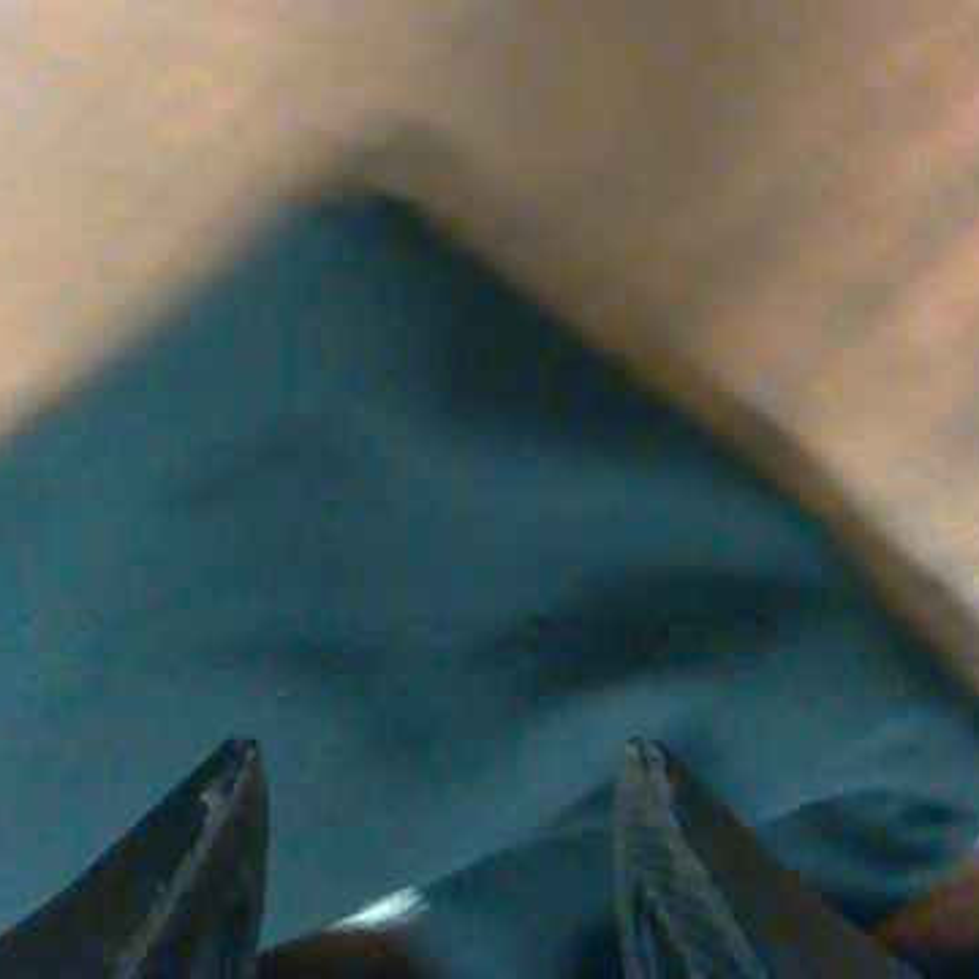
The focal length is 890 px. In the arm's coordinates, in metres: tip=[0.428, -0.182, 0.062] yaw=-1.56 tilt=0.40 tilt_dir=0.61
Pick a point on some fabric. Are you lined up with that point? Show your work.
Fabric: at (363, 542)
Going straight down, the gripper lands at: (532, 640)
Error right in the image ≈ -0.033 m
Error up in the image ≈ 0.016 m
Image right, in the arm's axes = (cos(yaw), sin(yaw)) = (cos(-1.56), sin(-1.56)) = (0.011, -1.000)
Image up, in the arm's axes = (-sin(yaw), cos(yaw)) = (1.000, 0.011)
Move = error right · image right + error up · image up = -0.033 · (0.011, -1.000) + 0.016 · (1.000, 0.011) = (0.016, 0.033) m
New position = tip + move = (0.428, -0.182) + (0.016, 0.033) = (0.444, -0.149) m
Distance to move = √(0.016² + 0.033²) = 0.037 m
Lined up (within 0.02 m)? 0.037 ≥ 0.02, so no
